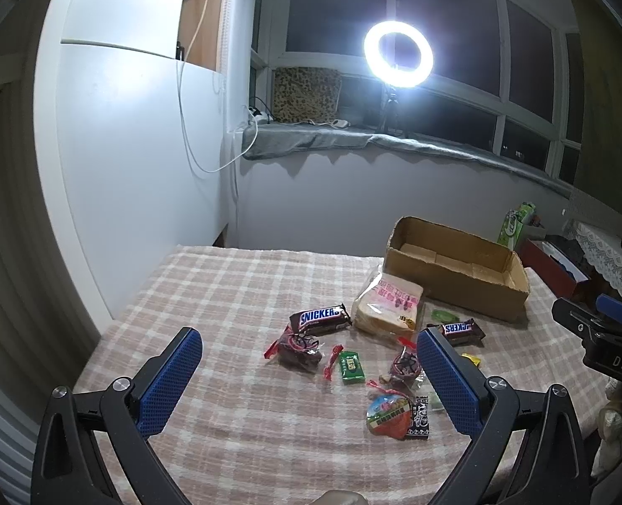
<question>what depth is the spot at (248, 258) at
I need it in inches. Leave out the unit.</question>
<answer>17.7</answer>
<question>How far does the camera sit from the spot at (132, 282)? I need it in inches. Leave out the unit.</question>
<answer>13.7</answer>
<question>What's the range from the camera to the spot at (346, 52)? I need it in inches. Leave out the unit.</question>
<answer>45.6</answer>
<question>In terms of depth, which comes first from the camera: the spot at (91, 263) or the spot at (410, 120)?</question>
<answer>spot at (91, 263)</answer>
<question>Find the depth of the spot at (145, 338). I need it in inches. Leave out the unit.</question>
<answer>10.6</answer>
<question>What's the depth of the spot at (368, 278) in this frame? I need it in inches. Leave out the unit.</question>
<answer>16.3</answer>
<question>What's the distance between the spot at (368, 278) and the spot at (132, 282)? I need it in inches. Leave out the unit.</question>
<answer>15.4</answer>
